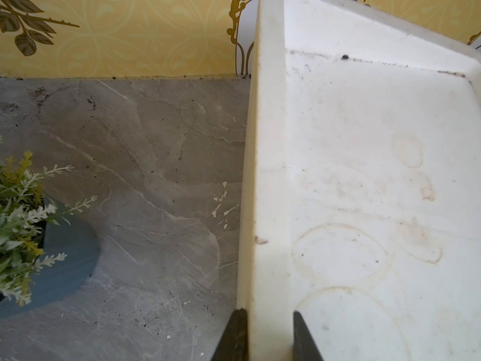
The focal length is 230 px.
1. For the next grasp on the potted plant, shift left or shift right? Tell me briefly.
The potted plant? left.
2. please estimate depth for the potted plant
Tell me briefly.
17 cm or so.
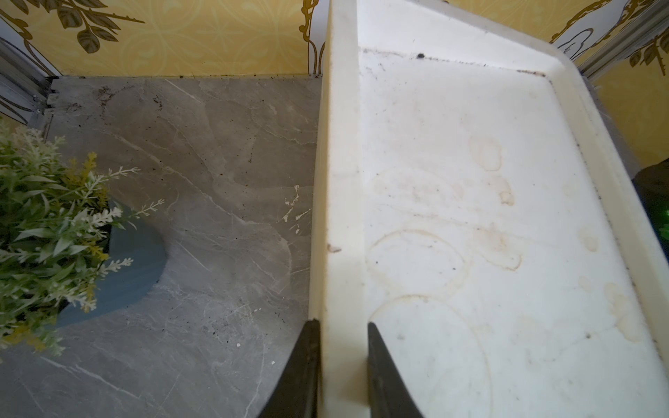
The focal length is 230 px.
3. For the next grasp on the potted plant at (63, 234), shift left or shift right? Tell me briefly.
The potted plant at (63, 234)? left.
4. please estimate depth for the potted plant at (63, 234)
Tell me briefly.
17 cm or so.
